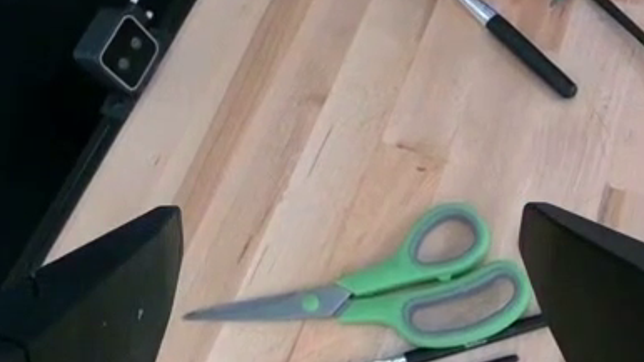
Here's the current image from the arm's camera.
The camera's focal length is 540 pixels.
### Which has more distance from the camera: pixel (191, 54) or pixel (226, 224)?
Pixel (191, 54)

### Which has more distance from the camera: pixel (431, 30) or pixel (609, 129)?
Pixel (431, 30)

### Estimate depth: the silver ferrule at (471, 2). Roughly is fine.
14 inches

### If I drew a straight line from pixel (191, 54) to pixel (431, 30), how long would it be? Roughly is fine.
7 inches

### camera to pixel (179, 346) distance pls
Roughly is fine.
13 inches

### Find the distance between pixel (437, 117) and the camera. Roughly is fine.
13 inches

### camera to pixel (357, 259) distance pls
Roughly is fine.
13 inches

